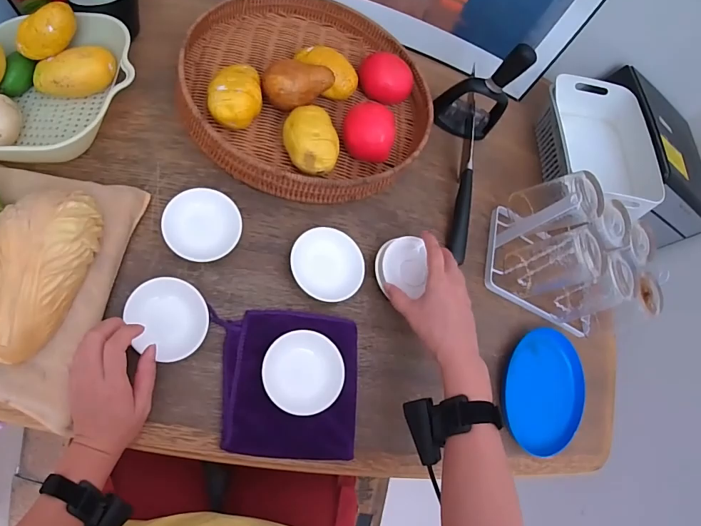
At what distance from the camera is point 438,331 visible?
425mm

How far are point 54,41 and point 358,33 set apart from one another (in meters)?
0.443

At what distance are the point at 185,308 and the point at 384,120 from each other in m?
0.318

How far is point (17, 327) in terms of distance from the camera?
306 millimetres

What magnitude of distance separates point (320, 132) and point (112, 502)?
18.00 inches

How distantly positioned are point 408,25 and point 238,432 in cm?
66.4

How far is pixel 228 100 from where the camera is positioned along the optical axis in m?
0.469

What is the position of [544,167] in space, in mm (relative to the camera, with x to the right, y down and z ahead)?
(337, -169, 692)

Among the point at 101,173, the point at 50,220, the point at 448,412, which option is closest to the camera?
the point at 50,220

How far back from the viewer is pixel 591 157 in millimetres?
645

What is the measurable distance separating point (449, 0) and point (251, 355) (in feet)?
1.939

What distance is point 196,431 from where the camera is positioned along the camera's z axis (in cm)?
40.6

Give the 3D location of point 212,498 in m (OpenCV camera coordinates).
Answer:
(-0.172, 0.309, 0.497)

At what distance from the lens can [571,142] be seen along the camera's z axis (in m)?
0.651

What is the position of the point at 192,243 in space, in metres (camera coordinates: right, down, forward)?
(-0.163, -0.023, 0.437)

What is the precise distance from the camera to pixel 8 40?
1.241ft

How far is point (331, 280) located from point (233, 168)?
6.73 inches

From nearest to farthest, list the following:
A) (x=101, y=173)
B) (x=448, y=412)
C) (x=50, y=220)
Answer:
(x=50, y=220) < (x=448, y=412) < (x=101, y=173)

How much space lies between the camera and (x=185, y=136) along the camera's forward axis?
49.4cm

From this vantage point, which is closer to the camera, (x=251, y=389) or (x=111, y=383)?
(x=111, y=383)

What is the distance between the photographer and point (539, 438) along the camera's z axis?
54.4 cm

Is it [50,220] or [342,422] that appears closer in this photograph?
[50,220]
